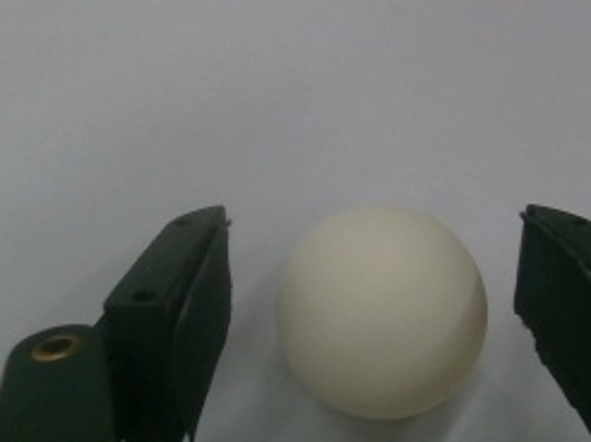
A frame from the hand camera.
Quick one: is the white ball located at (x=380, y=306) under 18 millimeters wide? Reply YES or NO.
NO.
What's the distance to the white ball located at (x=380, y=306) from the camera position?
8.3 centimeters.
